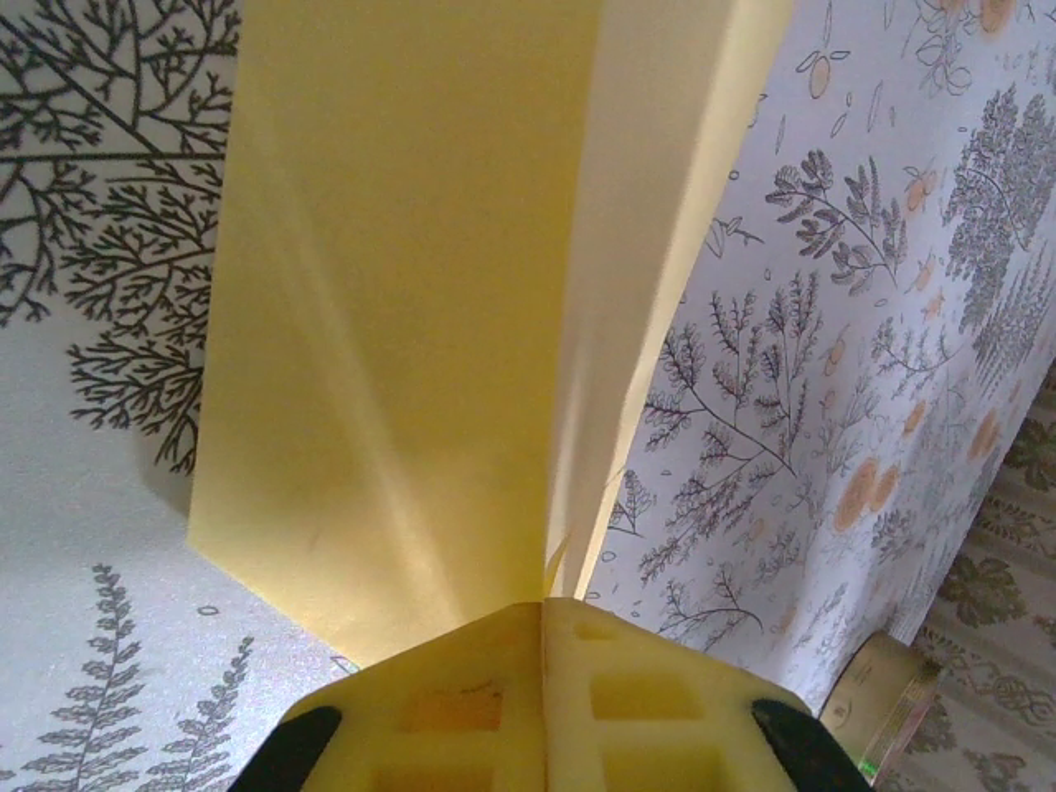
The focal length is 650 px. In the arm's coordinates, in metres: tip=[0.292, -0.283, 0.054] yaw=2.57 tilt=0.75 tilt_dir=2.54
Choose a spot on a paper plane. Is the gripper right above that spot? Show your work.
Paper plane: at (413, 297)
Spot straight below the gripper: (496, 591)
Gap right in the picture: about -0.004 m
Gap up in the picture: about 0.047 m
Picture right, in the arm's axes = (cos(yaw), sin(yaw)) = (cos(2.57), sin(2.57)) = (-0.841, 0.541)
Picture up, in the arm's axes = (-sin(yaw), cos(yaw)) = (-0.541, -0.841)
Move = gap right * picture right + gap up * picture up = -0.004 * (-0.841, 0.541) + 0.047 * (-0.541, -0.841) = (-0.022, -0.042) m
New position = tip + move = (0.292, -0.283) + (-0.022, -0.042) = (0.270, -0.325) m
Length of the move = sqrt((-0.022)^2 + (-0.042)^2) = 0.047 m
Lined up (within 0.02 m)? 0.047 >= 0.02, so no
